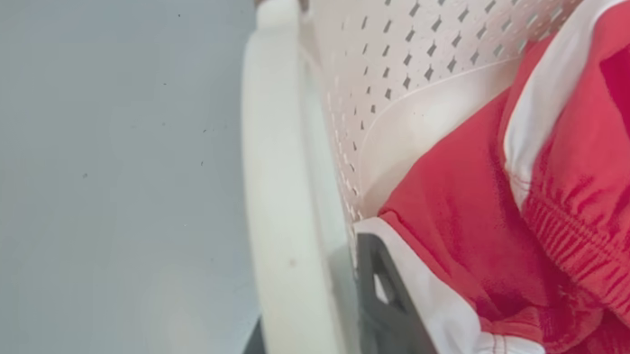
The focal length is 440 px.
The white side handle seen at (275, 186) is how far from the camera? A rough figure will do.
Around 6 centimetres.
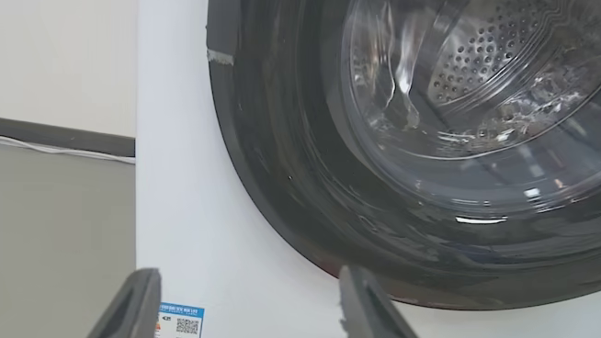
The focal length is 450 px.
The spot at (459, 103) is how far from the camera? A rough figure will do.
Around 43 centimetres.
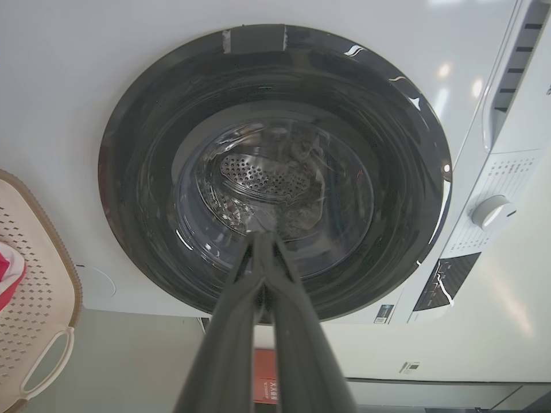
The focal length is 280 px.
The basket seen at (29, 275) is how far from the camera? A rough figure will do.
Around 44 centimetres.
